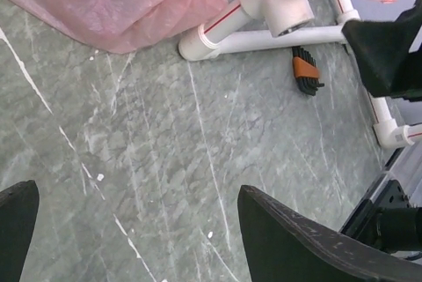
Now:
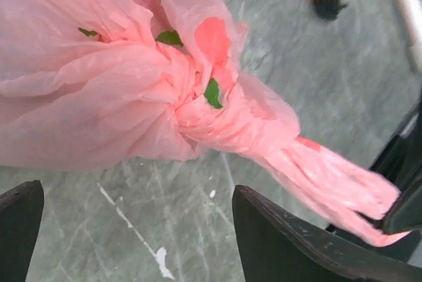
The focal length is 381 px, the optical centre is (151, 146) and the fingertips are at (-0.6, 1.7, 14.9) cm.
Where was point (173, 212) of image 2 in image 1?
[176, 248]
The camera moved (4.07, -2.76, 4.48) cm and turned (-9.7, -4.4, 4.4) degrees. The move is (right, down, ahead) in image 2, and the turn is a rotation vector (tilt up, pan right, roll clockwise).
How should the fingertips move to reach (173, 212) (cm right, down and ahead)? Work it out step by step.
Match in image 1: (176, 248)
Lens distortion: small
Without the rotation = (176, 248) rotated by (9.7, 4.4, -4.4) degrees = (210, 179)
Parallax in x = 210 - 173 = 37 px
Pixels from centre = 210 - 151 = 59 px
Depth = (focal length * move right - pixels from centre * move ahead) / parallax = (381 * 4.07 - 59 * 4.48) / 37 = (1550.67 - 264.32) / 37 = 1286.35 / 37 = 34.8 cm
Right of the camera = (x - centre x) * depth / focal length = (173 - 151) * 34.8 / 381 = 2.0 cm
Down from the camera = (y - centre y) * depth / focal length = (212 - 146) * 34.8 / 381 = 6.0 cm
From the fingertips = (right, down, depth) - fingertips = (2.0, 6.0, 34.8) - (-0.6, 1.7, 14.9) = (2.6, 4.3, 19.9) cm
If I closed now, would that point be between the fingertips? no
